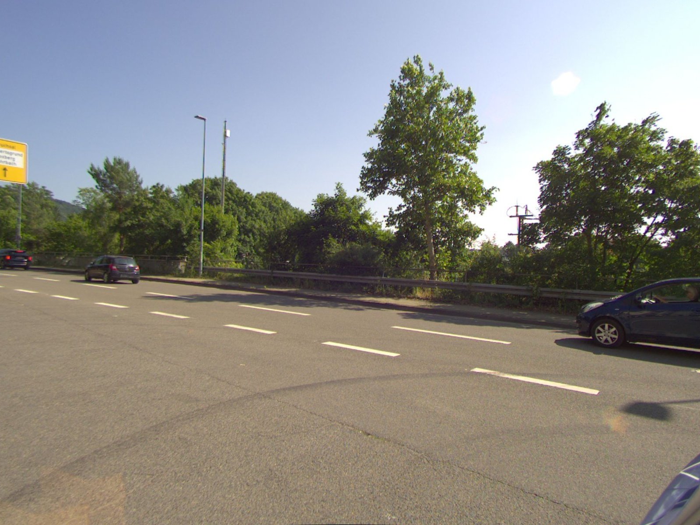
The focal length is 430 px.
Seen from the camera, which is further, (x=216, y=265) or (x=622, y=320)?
(x=216, y=265)

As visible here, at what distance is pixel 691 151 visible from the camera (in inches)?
535

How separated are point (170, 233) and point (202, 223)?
5014 millimetres

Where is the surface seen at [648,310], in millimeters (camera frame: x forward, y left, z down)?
(8681, -5900, 924)

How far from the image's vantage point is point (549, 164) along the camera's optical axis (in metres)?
16.1

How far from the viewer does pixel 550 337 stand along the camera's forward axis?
997cm

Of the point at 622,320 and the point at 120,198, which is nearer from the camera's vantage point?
the point at 622,320

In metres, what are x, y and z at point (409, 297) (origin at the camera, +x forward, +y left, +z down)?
(18.09, -2.46, 1.40)

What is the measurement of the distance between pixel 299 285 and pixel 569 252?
1275cm

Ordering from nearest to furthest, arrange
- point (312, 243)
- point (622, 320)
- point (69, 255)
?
1. point (622, 320)
2. point (312, 243)
3. point (69, 255)

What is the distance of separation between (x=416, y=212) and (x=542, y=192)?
822 cm

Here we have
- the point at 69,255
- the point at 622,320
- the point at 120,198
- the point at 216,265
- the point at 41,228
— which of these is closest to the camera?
the point at 622,320

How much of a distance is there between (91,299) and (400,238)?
14.9 meters

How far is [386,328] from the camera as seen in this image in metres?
10.3

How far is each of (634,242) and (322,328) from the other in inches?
479

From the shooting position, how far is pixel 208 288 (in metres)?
22.1

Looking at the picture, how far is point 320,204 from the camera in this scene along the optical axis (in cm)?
2420

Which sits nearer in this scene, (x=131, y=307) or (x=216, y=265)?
(x=131, y=307)

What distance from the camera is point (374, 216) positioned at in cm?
2491

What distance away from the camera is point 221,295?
18110mm

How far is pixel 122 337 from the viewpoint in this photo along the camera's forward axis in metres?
7.69

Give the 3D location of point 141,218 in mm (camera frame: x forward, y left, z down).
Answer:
(33010, 15918, -3212)

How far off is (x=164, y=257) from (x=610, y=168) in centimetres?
2795
